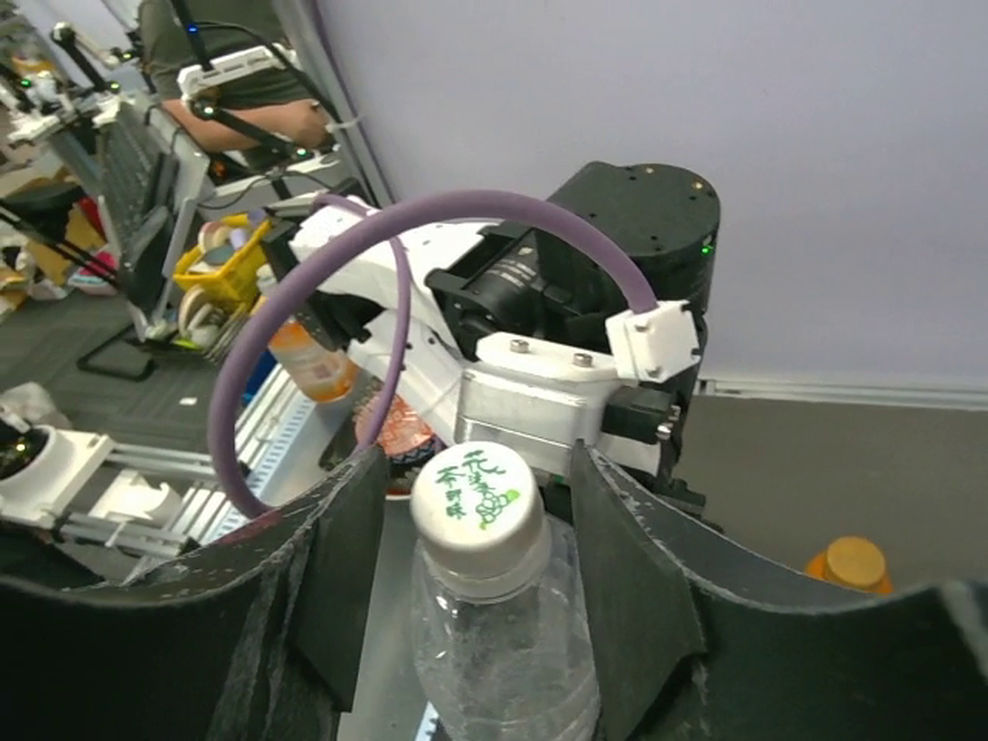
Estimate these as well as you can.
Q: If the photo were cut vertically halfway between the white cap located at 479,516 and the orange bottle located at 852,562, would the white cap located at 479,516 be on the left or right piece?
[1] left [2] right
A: 1
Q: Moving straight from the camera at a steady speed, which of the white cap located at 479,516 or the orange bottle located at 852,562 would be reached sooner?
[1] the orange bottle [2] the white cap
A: 2
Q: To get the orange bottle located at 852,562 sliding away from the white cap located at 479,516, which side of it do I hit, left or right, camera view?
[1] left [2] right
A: 1
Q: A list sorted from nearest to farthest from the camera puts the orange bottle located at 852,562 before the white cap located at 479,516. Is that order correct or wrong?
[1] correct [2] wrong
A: 2
